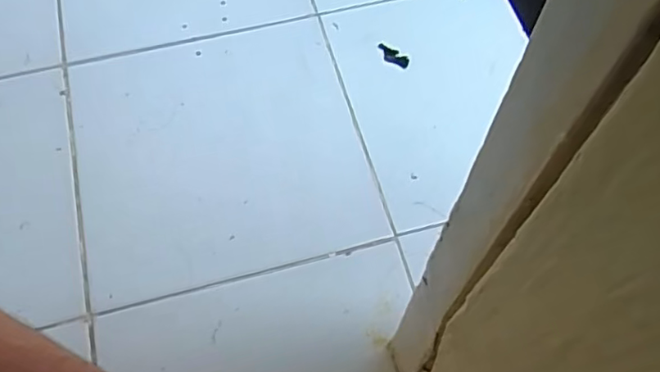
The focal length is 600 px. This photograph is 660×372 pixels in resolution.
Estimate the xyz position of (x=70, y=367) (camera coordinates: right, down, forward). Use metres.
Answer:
(-0.180, 0.126, 0.414)

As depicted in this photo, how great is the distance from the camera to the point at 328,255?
1.892 feet

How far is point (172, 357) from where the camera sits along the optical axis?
531 mm

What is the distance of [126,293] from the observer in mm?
559

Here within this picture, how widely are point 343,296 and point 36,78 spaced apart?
16.40 inches

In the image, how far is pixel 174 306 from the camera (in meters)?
0.555

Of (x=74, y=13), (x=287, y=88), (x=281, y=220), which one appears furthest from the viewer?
(x=74, y=13)

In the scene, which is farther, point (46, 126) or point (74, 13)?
point (74, 13)

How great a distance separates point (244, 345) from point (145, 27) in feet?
1.990

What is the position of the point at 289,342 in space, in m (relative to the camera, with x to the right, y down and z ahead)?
(-0.037, 0.141, 0.540)

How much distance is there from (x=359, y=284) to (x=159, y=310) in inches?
7.39

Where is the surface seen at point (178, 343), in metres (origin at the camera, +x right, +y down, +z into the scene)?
(-0.136, 0.142, 0.537)

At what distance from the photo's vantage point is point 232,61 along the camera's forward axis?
67.2 centimetres

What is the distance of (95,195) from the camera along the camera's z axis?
612 mm

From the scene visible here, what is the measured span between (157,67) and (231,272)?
260 mm

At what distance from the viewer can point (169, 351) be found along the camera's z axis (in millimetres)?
534

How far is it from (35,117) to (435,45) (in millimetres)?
452

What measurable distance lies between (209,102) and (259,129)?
68 mm

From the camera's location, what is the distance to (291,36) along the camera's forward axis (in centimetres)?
67.3

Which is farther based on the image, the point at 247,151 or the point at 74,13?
the point at 74,13

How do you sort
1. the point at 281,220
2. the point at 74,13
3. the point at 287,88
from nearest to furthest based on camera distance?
the point at 281,220 → the point at 287,88 → the point at 74,13

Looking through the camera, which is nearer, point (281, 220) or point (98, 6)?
point (281, 220)

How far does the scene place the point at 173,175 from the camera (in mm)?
618
